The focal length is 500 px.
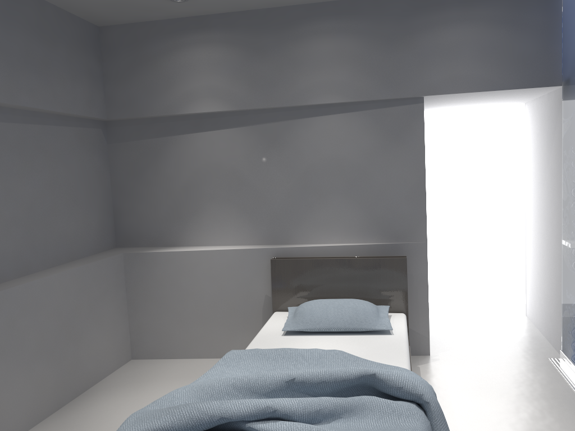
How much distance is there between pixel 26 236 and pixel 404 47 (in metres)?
2.96

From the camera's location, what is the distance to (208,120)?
4083mm

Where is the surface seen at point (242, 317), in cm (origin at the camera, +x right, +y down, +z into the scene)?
(-36, 83, 402)

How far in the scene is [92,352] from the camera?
3.66 m

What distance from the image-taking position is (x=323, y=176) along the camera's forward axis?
3.93m

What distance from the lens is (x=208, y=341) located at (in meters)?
4.07

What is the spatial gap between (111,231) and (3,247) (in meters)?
1.22

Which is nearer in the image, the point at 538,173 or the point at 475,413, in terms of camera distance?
the point at 475,413

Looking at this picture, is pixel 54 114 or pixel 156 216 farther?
pixel 156 216

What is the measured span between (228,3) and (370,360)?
2689 millimetres

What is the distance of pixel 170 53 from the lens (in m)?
3.99

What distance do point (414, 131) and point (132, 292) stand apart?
2586mm

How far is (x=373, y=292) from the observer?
3714 mm

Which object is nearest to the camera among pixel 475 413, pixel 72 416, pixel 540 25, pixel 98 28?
pixel 475 413

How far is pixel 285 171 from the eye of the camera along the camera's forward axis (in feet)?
13.1

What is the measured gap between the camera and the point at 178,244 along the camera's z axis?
4252 mm

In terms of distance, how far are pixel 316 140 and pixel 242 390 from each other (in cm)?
218

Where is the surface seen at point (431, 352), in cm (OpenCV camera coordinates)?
(115, 109, 397)

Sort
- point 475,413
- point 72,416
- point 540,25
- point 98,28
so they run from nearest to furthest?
1. point 475,413
2. point 72,416
3. point 540,25
4. point 98,28

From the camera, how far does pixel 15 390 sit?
9.74ft

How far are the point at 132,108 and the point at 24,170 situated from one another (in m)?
1.08

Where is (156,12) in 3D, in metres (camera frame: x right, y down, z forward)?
(-0.99, -1.55, 3.78)

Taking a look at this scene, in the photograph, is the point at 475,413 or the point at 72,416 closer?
the point at 475,413
